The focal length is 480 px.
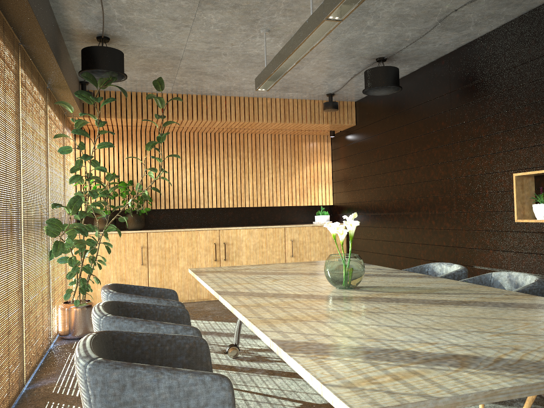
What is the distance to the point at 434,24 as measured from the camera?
5.18 meters

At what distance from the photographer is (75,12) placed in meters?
4.62

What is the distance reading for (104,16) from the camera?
4.73m

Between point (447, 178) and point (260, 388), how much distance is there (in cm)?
373

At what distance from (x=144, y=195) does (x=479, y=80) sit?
14.4ft

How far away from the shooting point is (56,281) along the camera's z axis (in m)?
6.03

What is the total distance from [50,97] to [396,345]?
17.9ft

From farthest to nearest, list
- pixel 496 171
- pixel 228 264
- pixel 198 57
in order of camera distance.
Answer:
pixel 228 264 → pixel 198 57 → pixel 496 171

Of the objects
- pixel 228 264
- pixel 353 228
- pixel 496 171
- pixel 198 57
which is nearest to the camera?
pixel 353 228

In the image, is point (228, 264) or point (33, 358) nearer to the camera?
point (33, 358)

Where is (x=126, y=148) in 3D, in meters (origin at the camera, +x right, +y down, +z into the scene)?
(-2.63, -1.00, 8.61)

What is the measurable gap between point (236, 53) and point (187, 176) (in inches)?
137

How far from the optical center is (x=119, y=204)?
8.73m

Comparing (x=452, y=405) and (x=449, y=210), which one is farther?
(x=449, y=210)

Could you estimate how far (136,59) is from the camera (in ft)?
19.8

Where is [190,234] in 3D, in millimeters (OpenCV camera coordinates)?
(-1415, 537, 8285)

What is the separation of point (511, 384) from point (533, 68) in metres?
4.35

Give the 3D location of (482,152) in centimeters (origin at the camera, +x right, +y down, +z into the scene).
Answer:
(247, -61, 557)

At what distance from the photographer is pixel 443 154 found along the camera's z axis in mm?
6260

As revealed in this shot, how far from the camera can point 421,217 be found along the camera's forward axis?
676 centimetres

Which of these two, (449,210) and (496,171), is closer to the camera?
(496,171)

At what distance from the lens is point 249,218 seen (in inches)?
371

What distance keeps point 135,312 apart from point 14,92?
2.22 m
